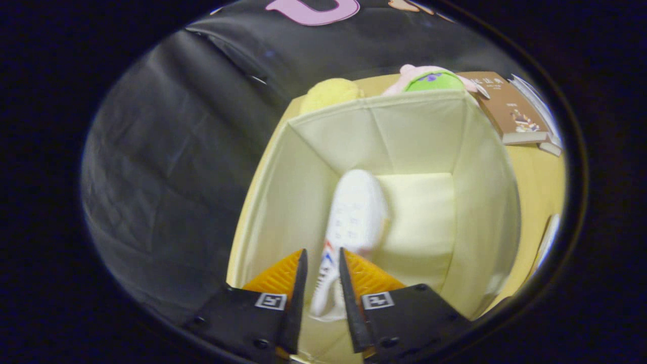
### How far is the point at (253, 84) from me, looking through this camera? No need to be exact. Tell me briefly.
The point at (253, 84) lies at roughly 58 centimetres from the camera.

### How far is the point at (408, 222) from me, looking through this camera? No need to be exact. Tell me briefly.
The point at (408, 222) lies at roughly 22 centimetres from the camera.

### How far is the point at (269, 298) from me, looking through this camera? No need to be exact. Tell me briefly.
The point at (269, 298) lies at roughly 6 centimetres from the camera.

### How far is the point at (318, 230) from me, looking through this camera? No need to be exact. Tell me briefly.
The point at (318, 230) lies at roughly 24 centimetres from the camera.

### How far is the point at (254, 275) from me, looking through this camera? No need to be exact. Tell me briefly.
The point at (254, 275) lies at roughly 14 centimetres from the camera.

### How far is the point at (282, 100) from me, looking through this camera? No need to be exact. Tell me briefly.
The point at (282, 100) lies at roughly 73 centimetres from the camera.

